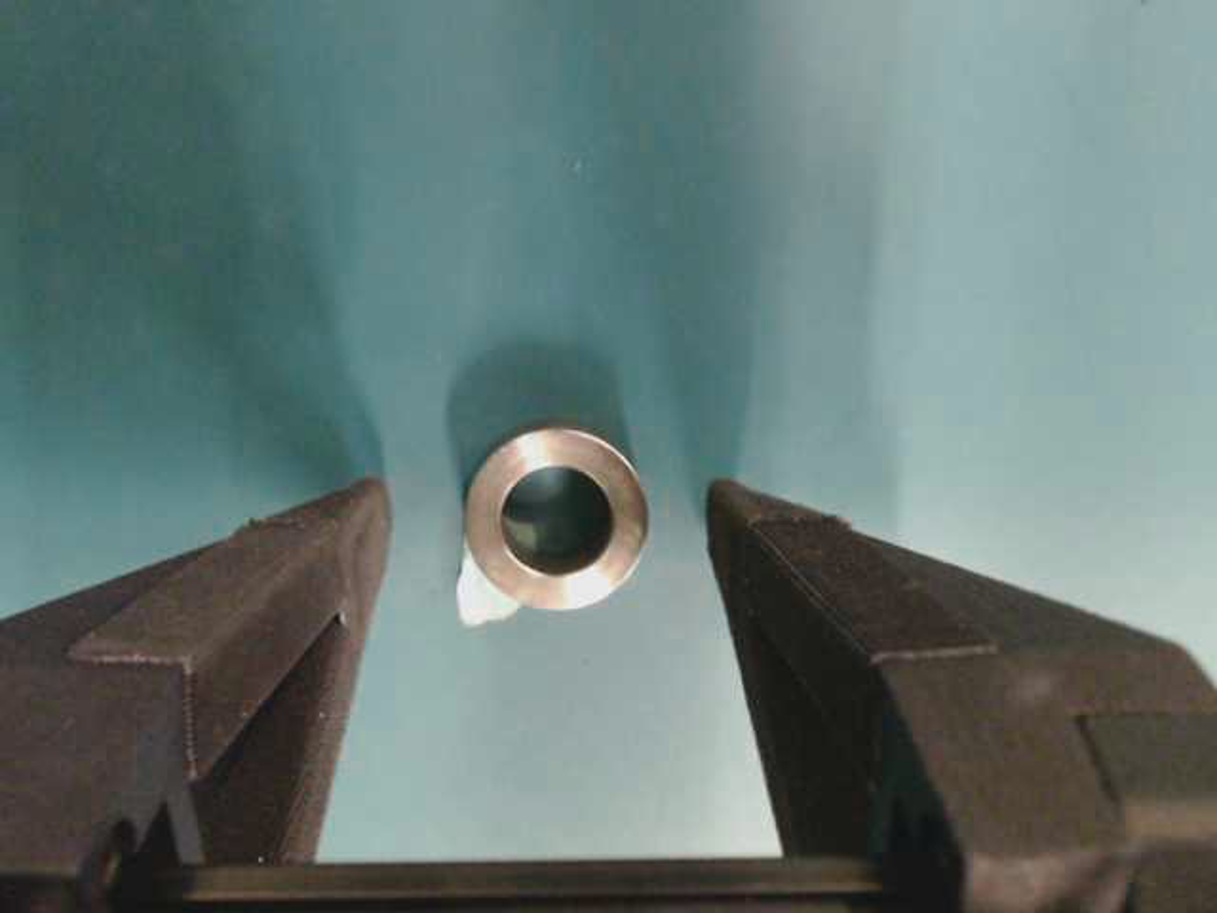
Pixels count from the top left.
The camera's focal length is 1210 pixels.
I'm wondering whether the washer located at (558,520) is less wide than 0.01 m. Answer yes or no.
No.
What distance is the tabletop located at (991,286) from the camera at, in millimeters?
About 159 mm.
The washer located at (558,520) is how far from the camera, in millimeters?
About 163 mm.
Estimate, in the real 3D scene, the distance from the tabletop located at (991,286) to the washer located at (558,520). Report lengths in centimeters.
About 6.5 cm.
